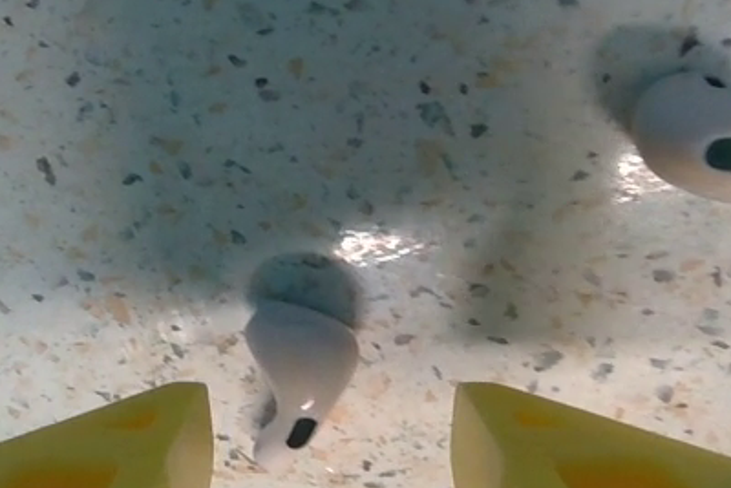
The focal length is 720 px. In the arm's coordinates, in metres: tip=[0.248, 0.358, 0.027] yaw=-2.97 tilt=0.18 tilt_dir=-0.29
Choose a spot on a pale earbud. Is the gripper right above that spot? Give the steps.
Pale earbud: at (300, 366)
Spot straight below the gripper: (336, 394)
Error right in the image ~ -0.005 m
Error up in the image ~ 0.004 m
Image right, in the arm's axes = (cos(yaw), sin(yaw)) = (cos(-2.97), sin(-2.97)) = (-0.985, -0.171)
Image up, in the arm's axes = (-sin(yaw), cos(yaw)) = (0.171, -0.985)
Move = error right * image right + error up * image up = -0.005 * (-0.985, -0.171) + 0.004 * (0.171, -0.985) = (0.006, -0.003) m
Target = tip + move = (0.248, 0.358) + (0.006, -0.003) = (0.254, 0.355) m
Distance to move = sqrt(0.006**2 + (-0.003)**2) = 0.007 m
Lined up (within 0.02 m)? 0.007 < 0.02, so yes
